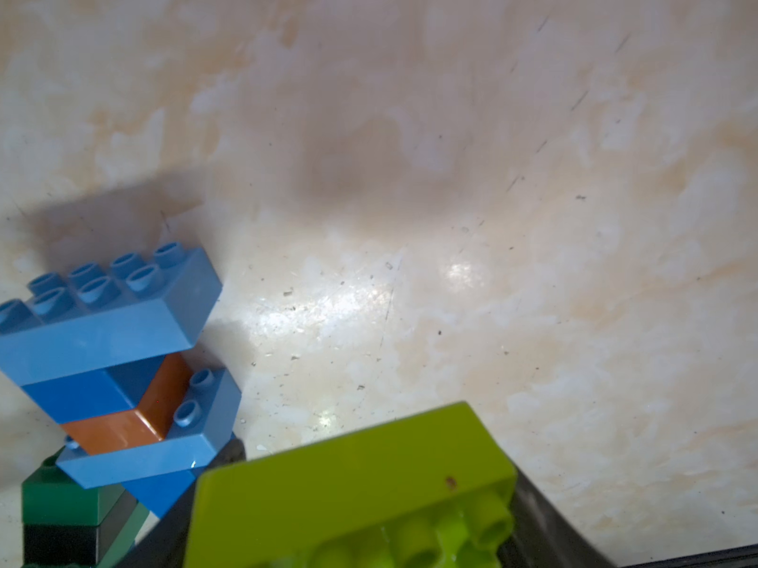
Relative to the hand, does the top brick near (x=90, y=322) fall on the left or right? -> Left
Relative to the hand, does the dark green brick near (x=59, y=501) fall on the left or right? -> Left
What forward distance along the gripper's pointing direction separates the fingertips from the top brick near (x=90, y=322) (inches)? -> About 0.7 in
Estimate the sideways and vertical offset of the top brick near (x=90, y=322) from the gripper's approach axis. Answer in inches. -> Left: 3.2 in; up: 1.2 in
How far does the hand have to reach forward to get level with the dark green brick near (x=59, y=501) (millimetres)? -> About 21 mm
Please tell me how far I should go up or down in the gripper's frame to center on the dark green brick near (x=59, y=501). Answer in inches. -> Down: 2.5 in
